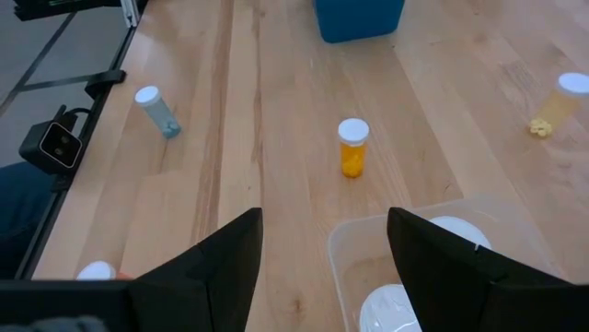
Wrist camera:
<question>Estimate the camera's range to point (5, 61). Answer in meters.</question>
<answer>It's 2.299 m away.</answer>
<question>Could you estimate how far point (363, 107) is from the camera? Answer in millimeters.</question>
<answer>Close to 351 mm.</answer>
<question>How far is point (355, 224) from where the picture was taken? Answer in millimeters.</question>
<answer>About 269 mm.</answer>
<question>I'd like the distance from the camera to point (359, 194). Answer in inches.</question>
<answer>About 11.3 in.</answer>
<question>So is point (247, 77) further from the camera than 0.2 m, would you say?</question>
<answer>Yes</answer>
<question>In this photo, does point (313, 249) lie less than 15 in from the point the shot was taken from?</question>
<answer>Yes</answer>
